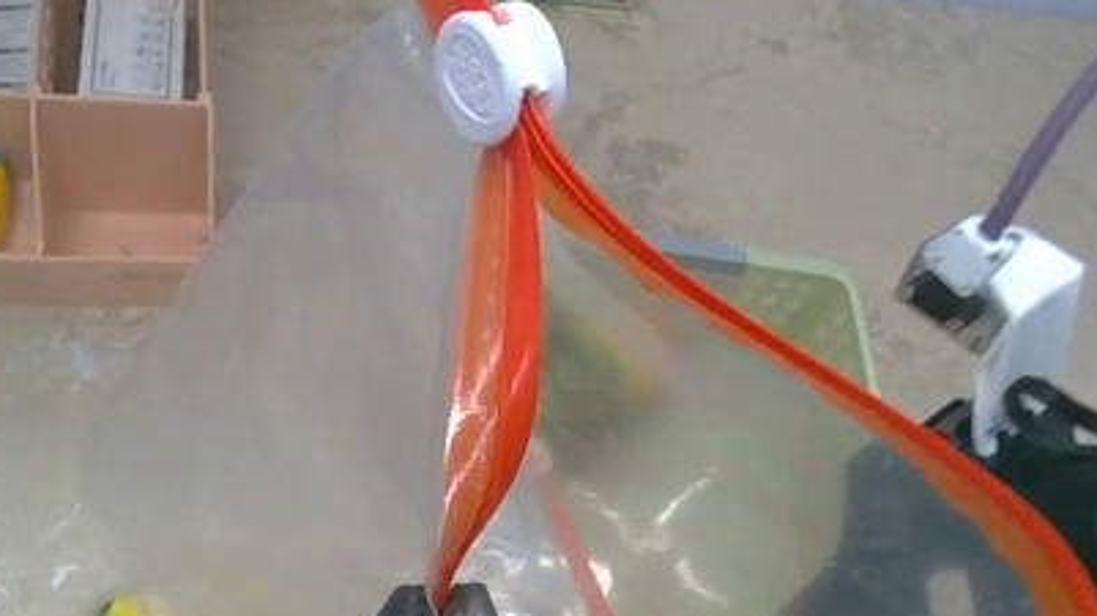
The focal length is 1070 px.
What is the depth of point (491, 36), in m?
0.122
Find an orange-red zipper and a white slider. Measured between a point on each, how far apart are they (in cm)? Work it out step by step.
Orange-red zipper: at (493, 349), depth ≈ 12.7 cm
White slider: at (499, 61), depth ≈ 12.2 cm
Offset across the image ≈ 3.3 cm
Depth offset = 12.7 - 12.2 = 0.5 cm
Total distance = √(offset across the image² + depth offset²) = √(3.3² + 0.5²) = 3.3 cm
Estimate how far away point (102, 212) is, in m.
0.580
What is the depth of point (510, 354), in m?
0.127
